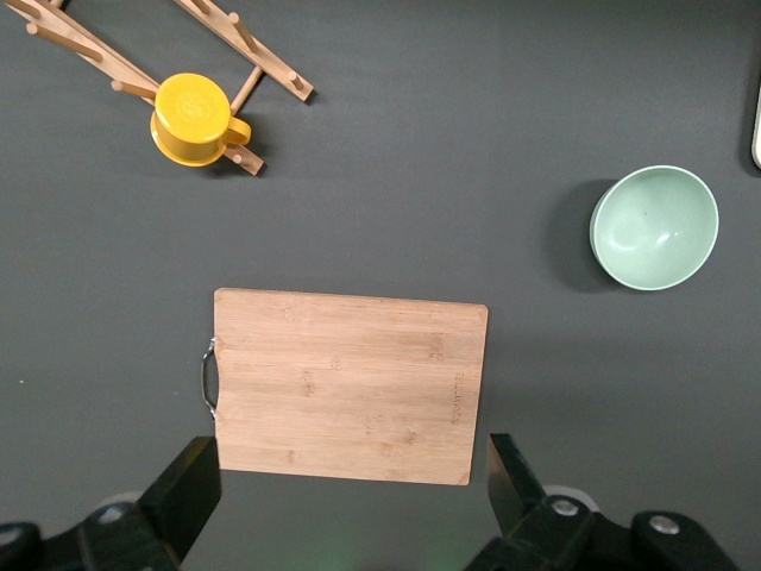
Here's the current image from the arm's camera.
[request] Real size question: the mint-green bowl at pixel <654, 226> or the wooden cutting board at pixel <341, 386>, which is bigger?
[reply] the wooden cutting board
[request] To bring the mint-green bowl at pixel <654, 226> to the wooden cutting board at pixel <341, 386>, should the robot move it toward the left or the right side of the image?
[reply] left
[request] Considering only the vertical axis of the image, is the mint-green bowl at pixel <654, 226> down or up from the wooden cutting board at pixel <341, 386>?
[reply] up
